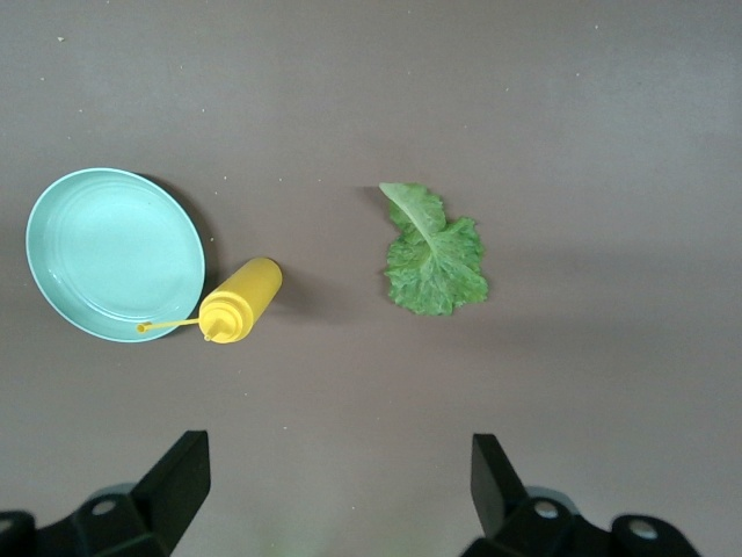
how much do we translate the arm in the plane at right angles to the fingers to target the lettuce at (431,251)
Measure in cm. Tell me briefly.
Answer:
Roughly 7.8 cm to the right and 5.3 cm up.
What's the camera depth reading for the lettuce at (431,251)? Measure in cm. Answer in a sentence.
Answer:
The lettuce at (431,251) sits about 49.8 cm away.
